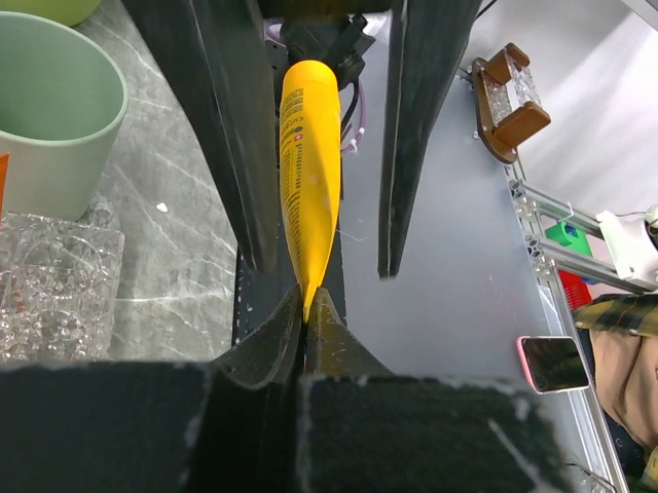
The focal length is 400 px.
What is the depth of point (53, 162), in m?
0.216
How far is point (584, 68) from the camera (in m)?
0.941
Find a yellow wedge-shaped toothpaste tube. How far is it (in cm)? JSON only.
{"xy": [309, 112], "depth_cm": 16.9}
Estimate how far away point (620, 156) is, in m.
1.321
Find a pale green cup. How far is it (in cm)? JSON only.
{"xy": [63, 87], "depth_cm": 26.3}
